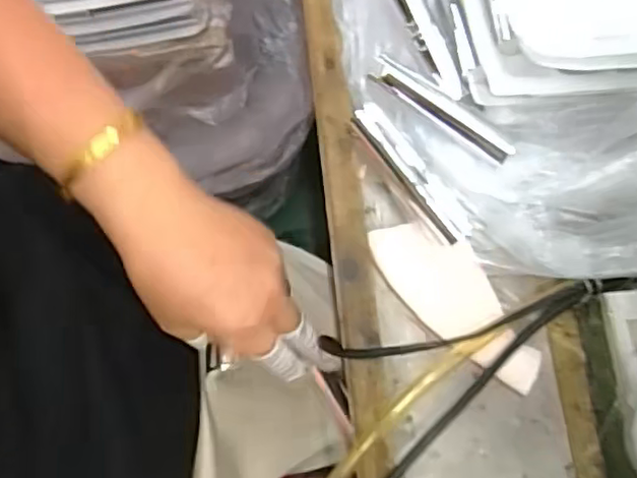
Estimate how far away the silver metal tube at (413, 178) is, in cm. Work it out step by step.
Edge pixels: (356, 109), (457, 242)
Physical span ≈ 9.4 cm
Span in the image = √((457 − 356)² + (242 − 109)²) = 167 px
Focal length ≈ 650 px
Depth = focal length × physical span / span in the image = 650 × 9.4 / 167 = 36.6 cm
